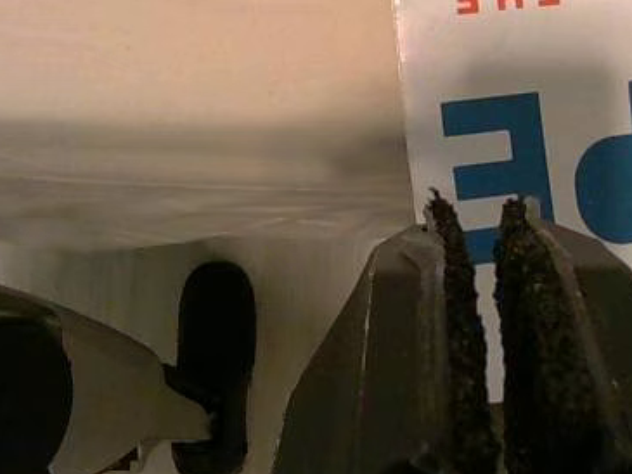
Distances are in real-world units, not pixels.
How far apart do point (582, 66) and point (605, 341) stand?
0.112m

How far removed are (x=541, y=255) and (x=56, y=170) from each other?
20.8 centimetres

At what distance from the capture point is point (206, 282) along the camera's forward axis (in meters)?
0.685

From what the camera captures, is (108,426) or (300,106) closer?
(300,106)

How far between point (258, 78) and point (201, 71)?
17 mm

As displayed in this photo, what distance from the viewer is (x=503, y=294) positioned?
94mm

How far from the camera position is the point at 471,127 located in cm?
16.3

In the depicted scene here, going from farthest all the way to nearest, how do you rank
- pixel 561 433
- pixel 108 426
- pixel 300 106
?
pixel 108 426, pixel 300 106, pixel 561 433

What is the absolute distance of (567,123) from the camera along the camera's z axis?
0.531ft

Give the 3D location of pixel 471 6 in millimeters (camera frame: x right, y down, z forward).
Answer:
(36, -54, 156)

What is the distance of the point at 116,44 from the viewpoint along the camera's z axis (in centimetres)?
21.2

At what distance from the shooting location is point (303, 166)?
225 mm

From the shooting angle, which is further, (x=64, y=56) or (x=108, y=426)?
(x=108, y=426)

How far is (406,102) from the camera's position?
0.163m

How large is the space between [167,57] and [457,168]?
0.098 meters

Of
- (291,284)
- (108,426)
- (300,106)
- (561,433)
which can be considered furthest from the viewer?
(291,284)

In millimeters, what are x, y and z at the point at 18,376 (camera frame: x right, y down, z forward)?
(-131, 61, 335)

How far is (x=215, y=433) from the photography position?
0.693 m

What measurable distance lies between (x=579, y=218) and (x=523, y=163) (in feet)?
0.066

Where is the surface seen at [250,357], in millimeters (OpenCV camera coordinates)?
(-62, 116, 702)

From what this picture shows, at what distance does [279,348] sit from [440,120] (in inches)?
21.05

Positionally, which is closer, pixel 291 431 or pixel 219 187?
pixel 291 431

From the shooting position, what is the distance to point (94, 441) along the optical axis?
0.411 meters
